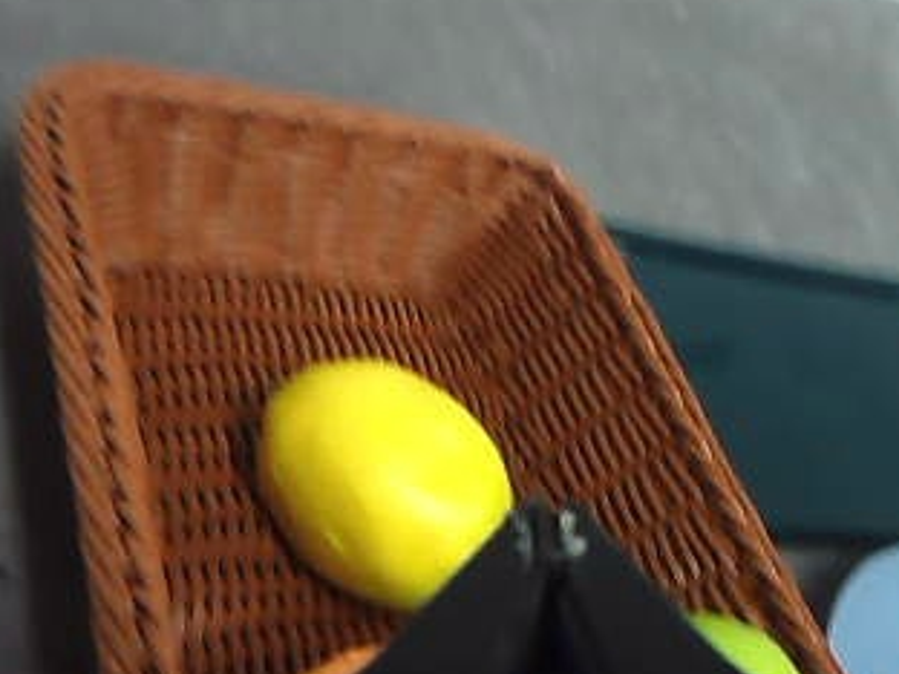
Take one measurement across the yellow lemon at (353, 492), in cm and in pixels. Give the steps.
Real span: about 5.8 cm
Endpoints: (293, 553), (450, 396)
Span in the image = sqrt((450 - 293)^2 + (553 - 396)^2) = 222 px
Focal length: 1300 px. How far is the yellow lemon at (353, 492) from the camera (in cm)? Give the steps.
Distance from the camera = focal length * real span / span in the image = 1300 * 5.8 / 222 = 34.0 cm
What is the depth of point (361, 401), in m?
0.344
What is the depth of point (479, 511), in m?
0.339
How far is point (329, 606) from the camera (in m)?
0.351
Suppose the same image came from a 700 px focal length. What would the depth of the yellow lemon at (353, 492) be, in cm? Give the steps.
Distance from the camera = focal length * real span / span in the image = 700 * 5.8 / 222 = 18.3 cm
